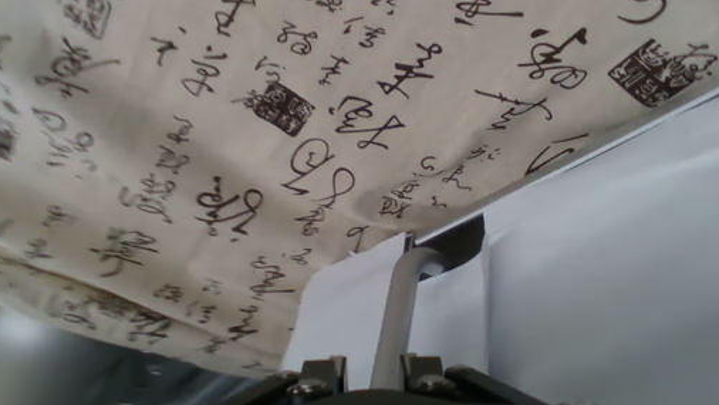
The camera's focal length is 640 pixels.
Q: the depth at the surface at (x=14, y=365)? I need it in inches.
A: 20.1 inches
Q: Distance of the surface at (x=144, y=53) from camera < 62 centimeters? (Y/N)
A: Y
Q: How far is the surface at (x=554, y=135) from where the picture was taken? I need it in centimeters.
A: 34.5 centimeters
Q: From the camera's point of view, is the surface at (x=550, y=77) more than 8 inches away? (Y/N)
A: Y
